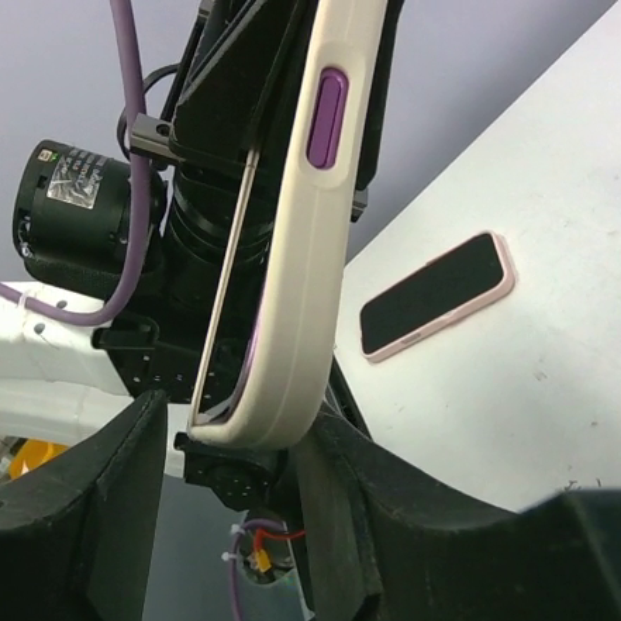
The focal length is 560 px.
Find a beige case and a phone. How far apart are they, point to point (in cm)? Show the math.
Beige case: at (506, 285), depth ≈ 44.4 cm
Phone: at (468, 278), depth ≈ 47.5 cm
Difference across the image ≈ 2.0 cm
Depth difference = 47.5 − 44.4 = 3.1 cm
Total distance = √(difference across the image² + depth difference²) = √(2.0² + 3.1²) = 3.7 cm
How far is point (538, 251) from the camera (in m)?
0.446
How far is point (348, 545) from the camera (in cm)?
7.7
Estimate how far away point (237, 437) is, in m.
0.089
